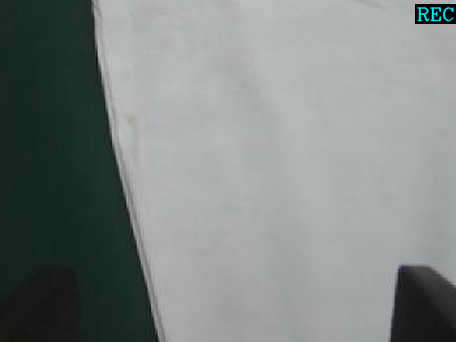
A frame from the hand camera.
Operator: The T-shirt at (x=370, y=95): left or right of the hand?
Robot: In this image, the T-shirt at (x=370, y=95) sits on the gripper's right.
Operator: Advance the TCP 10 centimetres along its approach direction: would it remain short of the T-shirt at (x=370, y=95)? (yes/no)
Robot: yes
